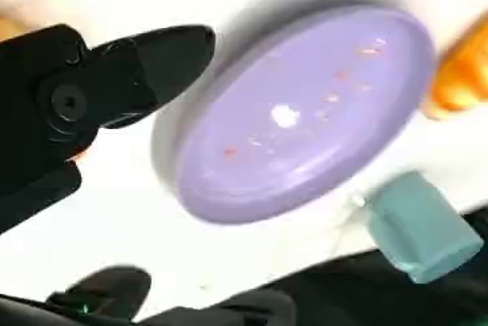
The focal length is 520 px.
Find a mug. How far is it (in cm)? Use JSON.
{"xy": [419, 230], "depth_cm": 53.6}
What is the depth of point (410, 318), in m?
0.920
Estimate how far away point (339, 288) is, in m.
0.884
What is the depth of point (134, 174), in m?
0.352
